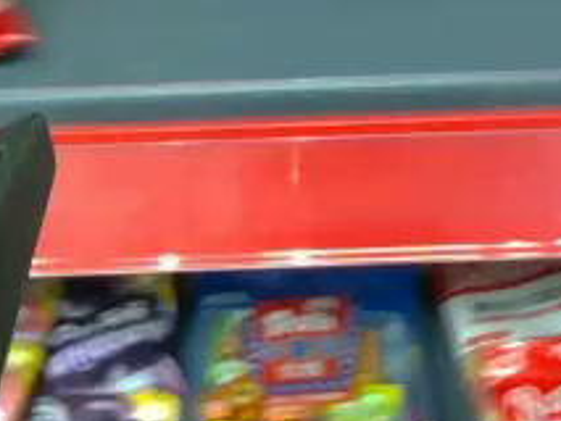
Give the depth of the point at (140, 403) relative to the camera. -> The camera sees the point at (140, 403) at a depth of 0.574 m.
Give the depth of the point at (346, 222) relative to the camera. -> The camera sees the point at (346, 222) at a depth of 0.222 m.
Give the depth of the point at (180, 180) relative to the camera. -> The camera sees the point at (180, 180) at a depth of 0.219 m.
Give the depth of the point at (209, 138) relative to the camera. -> The camera sees the point at (209, 138) at a depth of 0.215 m.
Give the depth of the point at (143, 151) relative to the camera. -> The camera sees the point at (143, 151) at a depth of 0.218 m.
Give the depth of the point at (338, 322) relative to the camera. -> The camera sees the point at (338, 322) at a depth of 0.580 m.
